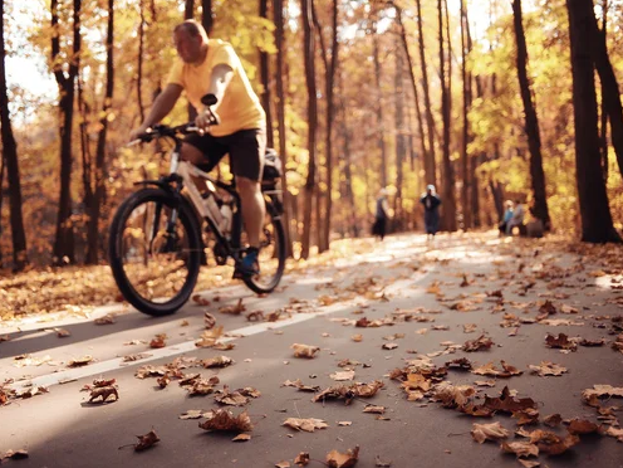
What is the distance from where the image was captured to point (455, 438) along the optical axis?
2226 mm

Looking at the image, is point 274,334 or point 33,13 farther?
point 33,13

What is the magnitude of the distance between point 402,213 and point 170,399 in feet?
149

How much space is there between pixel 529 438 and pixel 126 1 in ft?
58.9

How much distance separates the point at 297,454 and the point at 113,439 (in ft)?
2.25

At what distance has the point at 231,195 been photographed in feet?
19.9

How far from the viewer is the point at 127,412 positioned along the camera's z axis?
8.49 ft

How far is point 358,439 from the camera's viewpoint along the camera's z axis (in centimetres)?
225

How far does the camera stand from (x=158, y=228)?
518cm

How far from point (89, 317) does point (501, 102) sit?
831 inches

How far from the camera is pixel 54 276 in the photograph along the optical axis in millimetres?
10662

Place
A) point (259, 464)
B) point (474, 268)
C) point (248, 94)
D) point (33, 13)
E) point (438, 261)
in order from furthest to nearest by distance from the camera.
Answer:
point (33, 13) > point (438, 261) > point (474, 268) > point (248, 94) > point (259, 464)

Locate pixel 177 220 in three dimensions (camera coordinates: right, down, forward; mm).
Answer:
(-1138, -112, 5268)

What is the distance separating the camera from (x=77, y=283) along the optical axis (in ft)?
27.2

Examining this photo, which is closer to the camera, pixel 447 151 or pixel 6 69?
pixel 6 69

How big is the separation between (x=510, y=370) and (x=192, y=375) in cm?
156

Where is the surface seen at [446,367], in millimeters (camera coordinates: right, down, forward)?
(683, 677, 3149)

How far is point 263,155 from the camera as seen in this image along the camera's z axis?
5.90 meters

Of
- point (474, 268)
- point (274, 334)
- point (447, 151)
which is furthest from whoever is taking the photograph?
point (447, 151)

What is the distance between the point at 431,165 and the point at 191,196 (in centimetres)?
2376

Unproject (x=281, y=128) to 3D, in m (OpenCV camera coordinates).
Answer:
(-0.75, -2.67, 15.78)

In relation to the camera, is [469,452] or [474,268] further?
[474,268]

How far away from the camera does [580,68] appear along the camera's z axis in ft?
36.8
